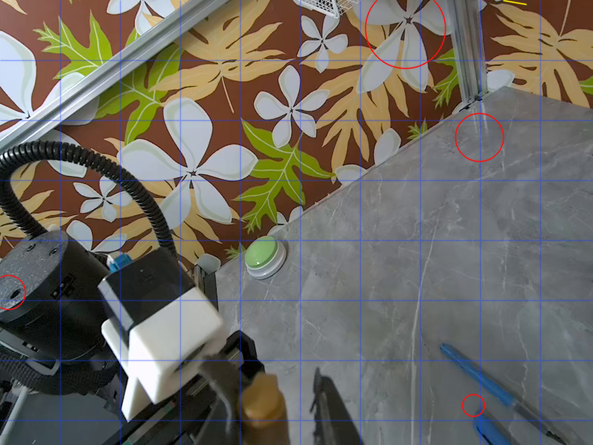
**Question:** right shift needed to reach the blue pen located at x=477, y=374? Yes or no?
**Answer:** yes

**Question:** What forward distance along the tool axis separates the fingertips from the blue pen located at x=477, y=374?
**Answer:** 166 mm

